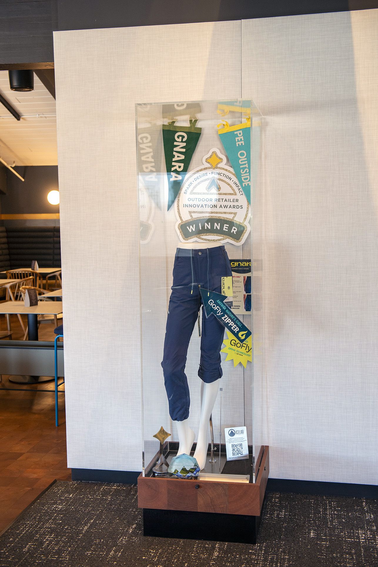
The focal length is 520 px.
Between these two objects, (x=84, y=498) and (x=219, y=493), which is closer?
(x=219, y=493)

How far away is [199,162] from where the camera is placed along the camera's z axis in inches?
96.7

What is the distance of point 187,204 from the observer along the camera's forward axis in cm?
246

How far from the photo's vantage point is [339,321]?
2.80m

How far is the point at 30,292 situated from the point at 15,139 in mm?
6560

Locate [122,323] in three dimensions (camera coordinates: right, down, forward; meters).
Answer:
(-0.39, 0.23, 3.02)

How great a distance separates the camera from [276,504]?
2.78 metres

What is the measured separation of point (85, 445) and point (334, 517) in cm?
146

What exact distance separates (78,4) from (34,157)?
9.10 m

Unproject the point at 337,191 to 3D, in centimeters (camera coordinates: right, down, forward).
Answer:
(79, -49, 275)

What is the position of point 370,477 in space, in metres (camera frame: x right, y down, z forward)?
(0.99, 1.05, 2.81)

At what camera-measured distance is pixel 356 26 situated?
2.68 meters

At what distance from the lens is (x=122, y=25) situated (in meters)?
2.90

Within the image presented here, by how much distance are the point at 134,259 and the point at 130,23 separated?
4.34 ft

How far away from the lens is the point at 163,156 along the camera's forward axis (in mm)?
2506

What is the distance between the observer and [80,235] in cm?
302

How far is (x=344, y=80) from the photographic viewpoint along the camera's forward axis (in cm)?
271

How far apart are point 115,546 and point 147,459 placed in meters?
0.41

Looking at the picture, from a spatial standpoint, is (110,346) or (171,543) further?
(110,346)

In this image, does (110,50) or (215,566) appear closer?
(215,566)

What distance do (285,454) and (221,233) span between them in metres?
1.33
